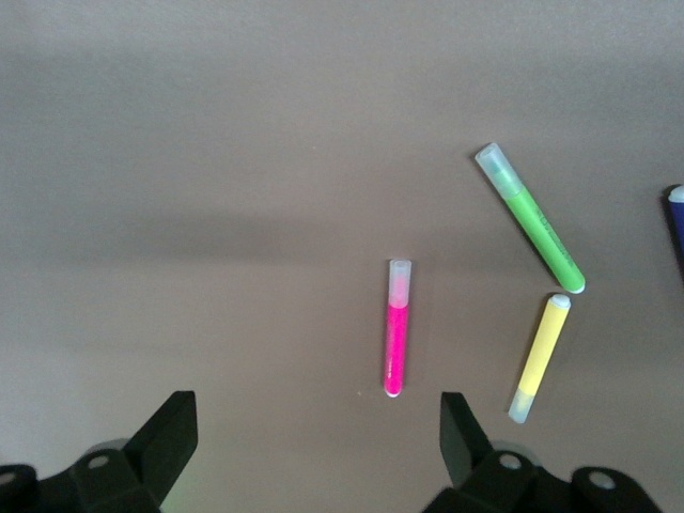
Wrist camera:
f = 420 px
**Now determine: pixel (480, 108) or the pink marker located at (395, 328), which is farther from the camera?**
The pink marker located at (395, 328).

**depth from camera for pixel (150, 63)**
25.5 cm.

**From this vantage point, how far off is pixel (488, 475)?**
10.0 cm.

